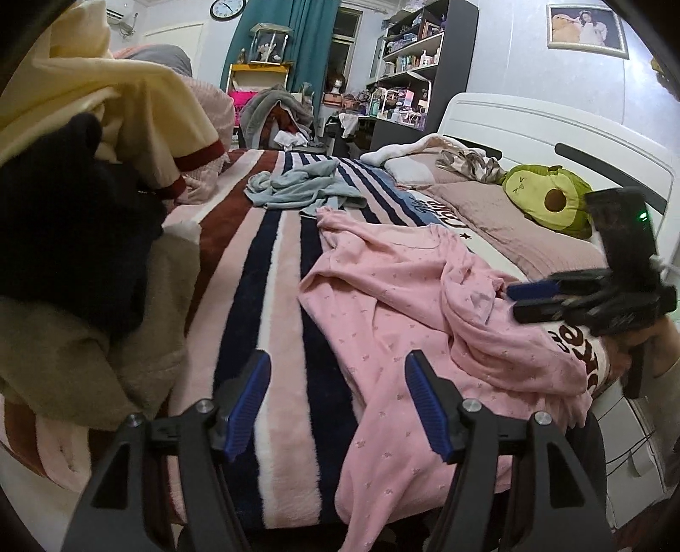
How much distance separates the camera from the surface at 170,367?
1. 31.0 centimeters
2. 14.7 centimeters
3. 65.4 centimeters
2. 14.7 centimeters

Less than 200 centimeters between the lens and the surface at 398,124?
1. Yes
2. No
1. Yes

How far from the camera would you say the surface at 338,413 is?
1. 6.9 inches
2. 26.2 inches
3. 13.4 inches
1. 6.9 inches

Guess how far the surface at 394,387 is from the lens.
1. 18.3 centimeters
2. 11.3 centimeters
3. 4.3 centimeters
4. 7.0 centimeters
1. 18.3 centimeters

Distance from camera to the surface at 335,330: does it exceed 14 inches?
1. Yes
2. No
2. No

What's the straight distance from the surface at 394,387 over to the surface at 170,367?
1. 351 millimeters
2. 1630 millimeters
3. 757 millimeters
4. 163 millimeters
4. 163 millimeters

